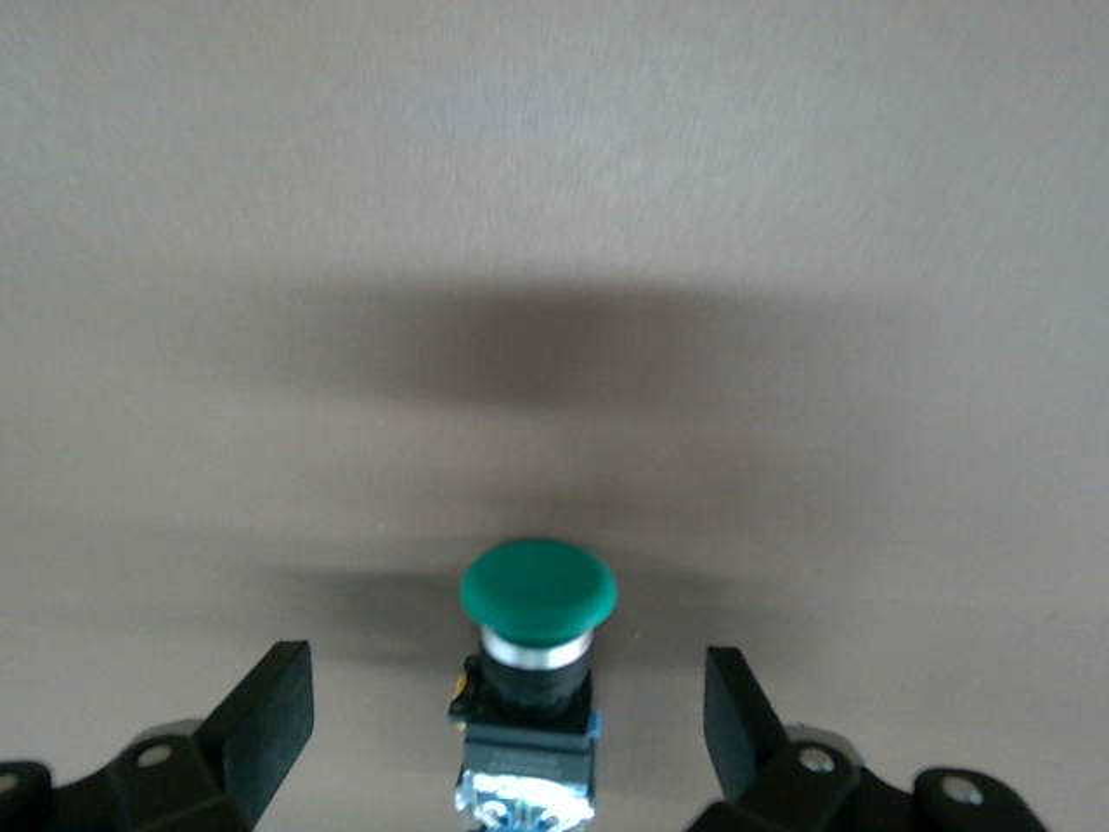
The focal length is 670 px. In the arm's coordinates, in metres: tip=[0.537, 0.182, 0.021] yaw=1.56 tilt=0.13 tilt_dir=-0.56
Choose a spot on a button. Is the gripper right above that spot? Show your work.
Button: pixel (538, 597)
Where the gripper would land: (514, 662)
Offset right in the picture ≈ 0.006 m
Offset up in the picture ≈ 0.017 m
Picture right, in the arm's axes = (cos(yaw), sin(yaw)) = (cos(1.56), sin(1.56)) = (0.011, 1.000)
Picture up, in the arm's axes = (-sin(yaw), cos(yaw)) = (-1.000, 0.011)
Move = offset right × picture right + offset up × picture up = 0.006 × (0.011, 1.000) + 0.017 × (-1.000, 0.011) = (-0.017, 0.006) m
Target = tip + move = (0.537, 0.182) + (-0.017, 0.006) = (0.520, 0.188) m
Distance to move = √((-0.017)² + 0.006²) = 0.018 m
Lined up (within 0.02 m)? 0.018 < 0.02, so yes
